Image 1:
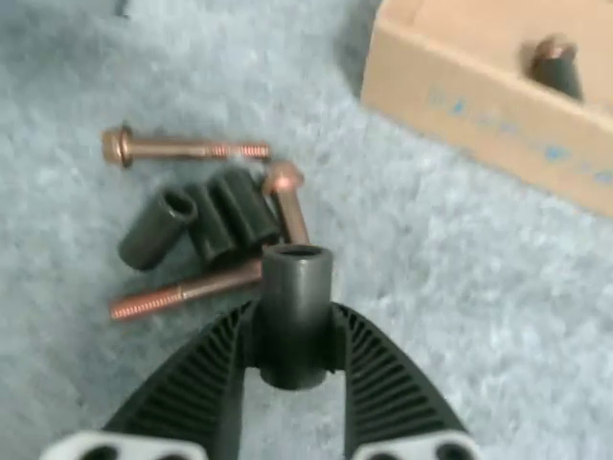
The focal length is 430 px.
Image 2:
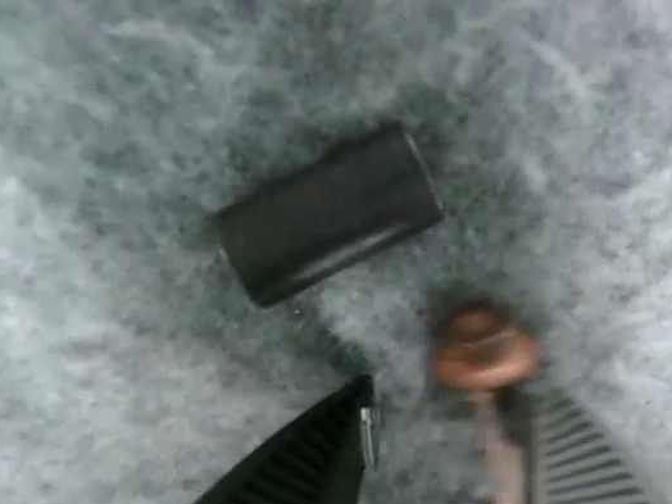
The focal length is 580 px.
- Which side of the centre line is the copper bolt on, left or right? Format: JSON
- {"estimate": "right"}
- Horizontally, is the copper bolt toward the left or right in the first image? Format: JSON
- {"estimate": "left"}
